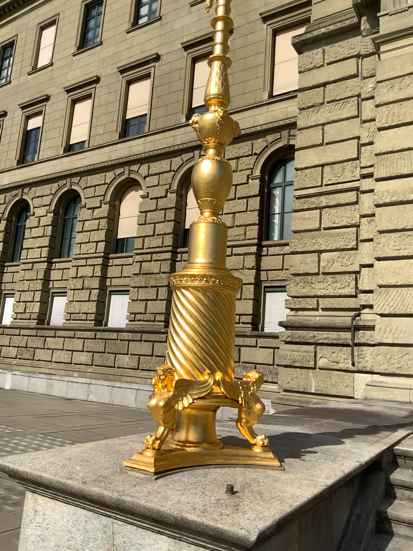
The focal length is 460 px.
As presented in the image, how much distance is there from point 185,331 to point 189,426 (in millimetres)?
481

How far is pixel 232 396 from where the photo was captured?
2.44 m

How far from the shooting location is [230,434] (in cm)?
253

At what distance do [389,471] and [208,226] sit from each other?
2281 mm

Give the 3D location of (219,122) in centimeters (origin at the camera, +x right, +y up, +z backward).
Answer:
(8, 88, -275)

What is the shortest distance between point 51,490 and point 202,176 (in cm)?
179

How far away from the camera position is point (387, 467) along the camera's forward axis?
3.37 m

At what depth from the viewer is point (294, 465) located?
242 centimetres

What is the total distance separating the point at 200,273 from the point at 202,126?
3.02ft

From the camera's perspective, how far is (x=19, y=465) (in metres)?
2.21

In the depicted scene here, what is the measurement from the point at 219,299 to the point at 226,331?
0.18 meters

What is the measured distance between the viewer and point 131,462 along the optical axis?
213 centimetres

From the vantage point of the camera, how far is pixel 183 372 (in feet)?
7.72

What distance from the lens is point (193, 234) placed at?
264 cm

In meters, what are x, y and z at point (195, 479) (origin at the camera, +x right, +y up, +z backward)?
(-0.04, -0.92, -2.00)

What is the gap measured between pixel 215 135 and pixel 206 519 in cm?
203

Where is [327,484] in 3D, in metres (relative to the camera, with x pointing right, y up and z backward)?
(0.56, -1.00, -2.12)

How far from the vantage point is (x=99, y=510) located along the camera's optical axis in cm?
195
